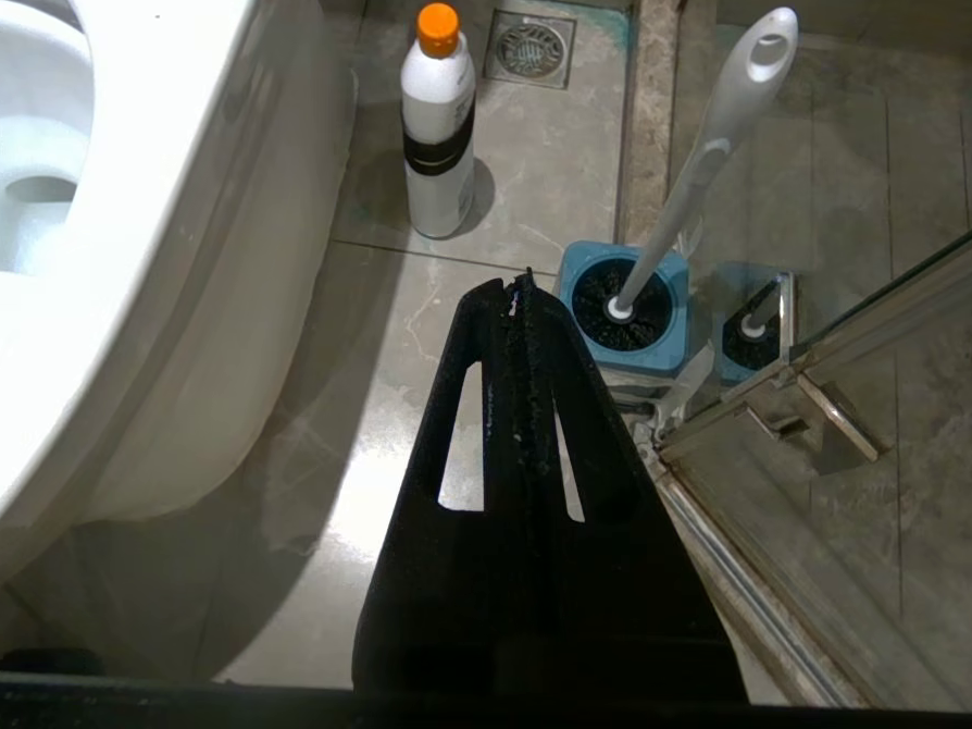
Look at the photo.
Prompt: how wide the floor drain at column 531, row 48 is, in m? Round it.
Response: Just about 0.10 metres.

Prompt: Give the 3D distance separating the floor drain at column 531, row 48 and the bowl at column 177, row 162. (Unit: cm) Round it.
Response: The distance is about 63 centimetres.

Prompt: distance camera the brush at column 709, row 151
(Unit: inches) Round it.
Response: Estimated at 14 inches.

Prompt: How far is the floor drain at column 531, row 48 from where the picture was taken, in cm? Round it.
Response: Depth: 84 centimetres.

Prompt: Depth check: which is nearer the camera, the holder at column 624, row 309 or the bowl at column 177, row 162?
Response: the bowl

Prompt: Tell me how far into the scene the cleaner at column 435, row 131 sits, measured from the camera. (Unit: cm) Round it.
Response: The cleaner at column 435, row 131 sits about 58 centimetres away.

